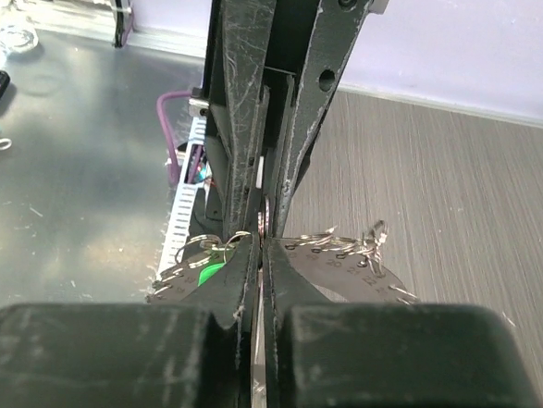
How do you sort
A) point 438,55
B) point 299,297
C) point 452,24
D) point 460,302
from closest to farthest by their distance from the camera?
point 299,297
point 460,302
point 452,24
point 438,55

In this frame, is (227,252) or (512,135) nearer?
(227,252)

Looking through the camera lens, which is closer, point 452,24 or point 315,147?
point 315,147

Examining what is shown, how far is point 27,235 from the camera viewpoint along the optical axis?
468 mm

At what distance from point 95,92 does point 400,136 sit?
0.554 meters

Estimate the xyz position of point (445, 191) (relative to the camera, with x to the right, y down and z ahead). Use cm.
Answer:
(30.8, -2.3, 64.3)

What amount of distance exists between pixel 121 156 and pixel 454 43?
26.03 inches

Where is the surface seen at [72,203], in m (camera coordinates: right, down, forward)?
(-0.280, -0.001, 0.503)

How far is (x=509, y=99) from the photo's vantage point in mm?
827

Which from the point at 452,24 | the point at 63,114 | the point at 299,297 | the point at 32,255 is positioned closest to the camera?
the point at 299,297

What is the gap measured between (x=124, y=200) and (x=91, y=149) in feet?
0.351

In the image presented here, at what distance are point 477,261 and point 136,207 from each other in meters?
0.535

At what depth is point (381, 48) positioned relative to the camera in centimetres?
72.7

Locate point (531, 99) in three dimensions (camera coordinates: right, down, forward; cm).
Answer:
(59.6, -24.0, 82.8)

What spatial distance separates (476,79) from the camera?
2.564 ft

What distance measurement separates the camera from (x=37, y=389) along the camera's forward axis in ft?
0.097

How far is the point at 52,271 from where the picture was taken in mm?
452

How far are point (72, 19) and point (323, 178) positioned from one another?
56.9 cm

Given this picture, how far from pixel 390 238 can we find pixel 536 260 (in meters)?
0.261

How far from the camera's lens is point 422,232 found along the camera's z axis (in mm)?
588

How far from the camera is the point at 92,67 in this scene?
634 mm

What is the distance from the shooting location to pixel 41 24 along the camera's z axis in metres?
0.663

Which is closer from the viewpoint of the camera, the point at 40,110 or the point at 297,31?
the point at 297,31
